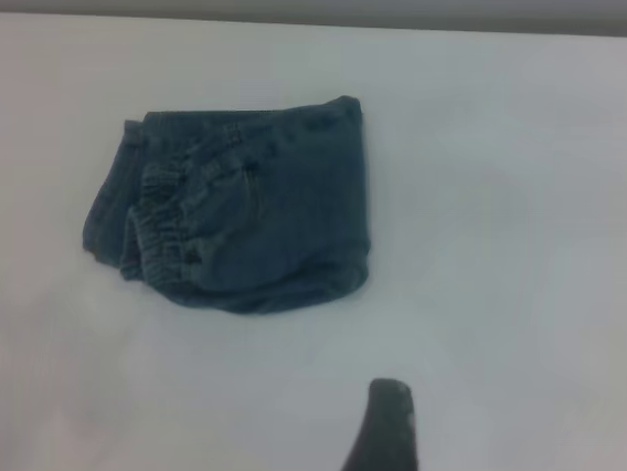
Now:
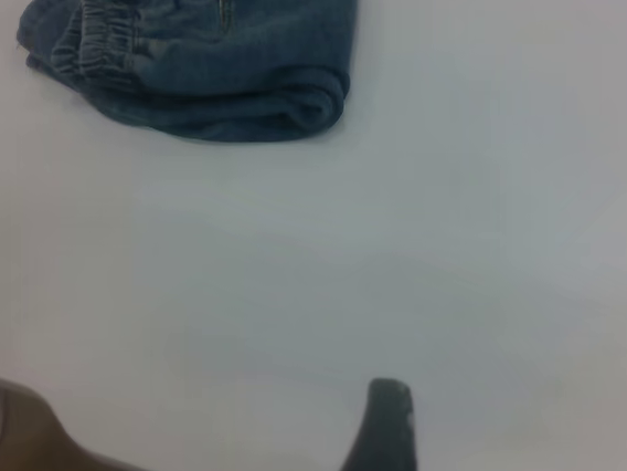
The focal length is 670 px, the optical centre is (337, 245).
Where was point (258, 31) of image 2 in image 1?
[285, 215]
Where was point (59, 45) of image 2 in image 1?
[123, 263]
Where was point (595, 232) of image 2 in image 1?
[602, 362]
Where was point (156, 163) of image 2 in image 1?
[224, 347]
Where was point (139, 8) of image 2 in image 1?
[179, 200]
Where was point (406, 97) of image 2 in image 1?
[422, 244]
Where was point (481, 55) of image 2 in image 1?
[482, 187]
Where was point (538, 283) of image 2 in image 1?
[558, 421]
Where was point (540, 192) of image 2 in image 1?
[550, 328]
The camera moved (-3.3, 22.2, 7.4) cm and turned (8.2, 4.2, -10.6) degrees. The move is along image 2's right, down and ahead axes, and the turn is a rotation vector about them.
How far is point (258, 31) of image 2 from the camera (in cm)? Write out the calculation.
In image 1: (285, 215)
Lens distortion: small
Without the rotation = (285, 215) rotated by (-8.2, -4.2, 10.6) degrees = (233, 297)
Parallax in y = 297 - 31 = 266 px
Pixels from centre = 297 - 245 = 52 px
Depth = (focal length * move down - pixels from centre * move ahead) / parallax = (670 * 22.2 - 52 * 7.4) / 266 = (14874 - 384.8) / 266 = 14489.2 / 266 = 54.5 cm
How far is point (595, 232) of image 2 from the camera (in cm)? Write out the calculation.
In image 1: (602, 362)
Lens distortion: small
Without the rotation = (602, 362) rotated by (-8.2, -4.2, 10.6) degrees = (521, 503)
Parallax in y = 503 - 232 = 271 px
Pixels from centre = 503 - 245 = 258 px
Depth = (focal length * move down - pixels from centre * move ahead) / parallax = (670 * 22.2 - 258 * 7.4) / 271 = (14874 - 1909.2) / 271 = 12964.8 / 271 = 47.8 cm
